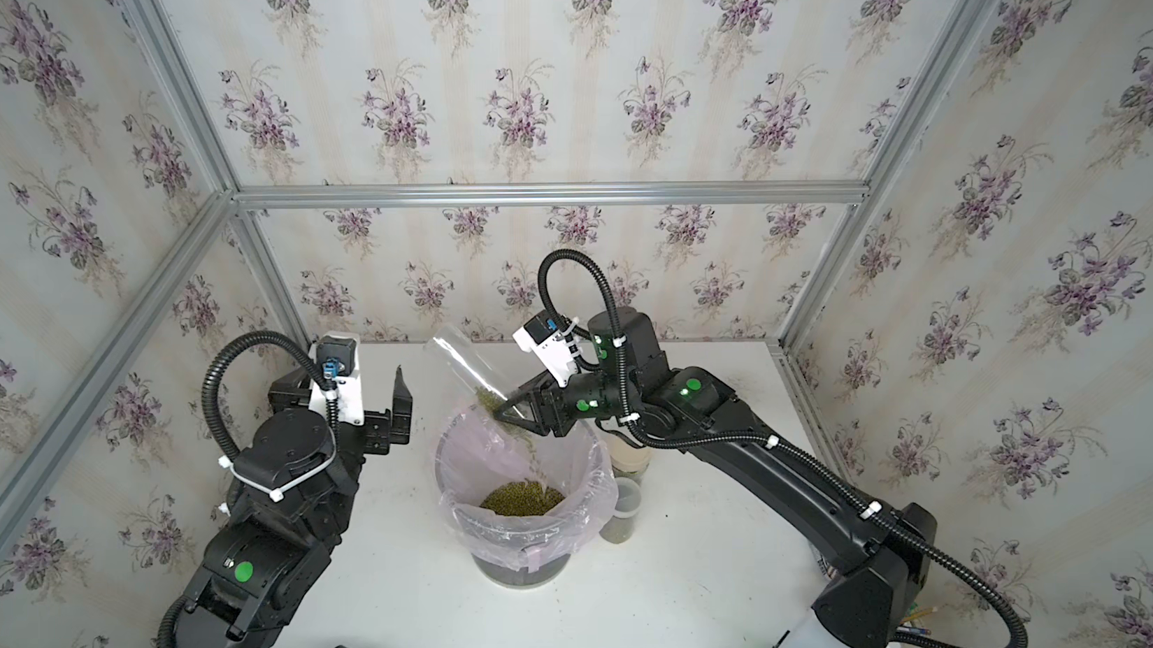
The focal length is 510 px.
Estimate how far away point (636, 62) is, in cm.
84.1
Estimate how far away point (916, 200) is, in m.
0.884
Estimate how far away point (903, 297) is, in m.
0.946
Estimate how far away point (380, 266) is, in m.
1.113
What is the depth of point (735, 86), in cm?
86.0
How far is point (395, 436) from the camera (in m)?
0.572
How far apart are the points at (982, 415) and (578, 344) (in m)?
0.647
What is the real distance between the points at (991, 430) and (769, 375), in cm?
46.3
